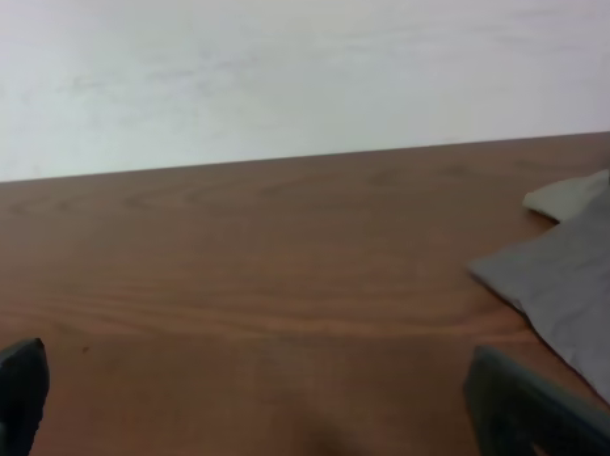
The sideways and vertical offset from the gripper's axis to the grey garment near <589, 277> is 24.5 centimetres right and 9.6 centimetres down.
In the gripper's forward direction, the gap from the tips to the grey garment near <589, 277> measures 19.7 centimetres.
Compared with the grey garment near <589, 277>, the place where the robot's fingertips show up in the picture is lower.
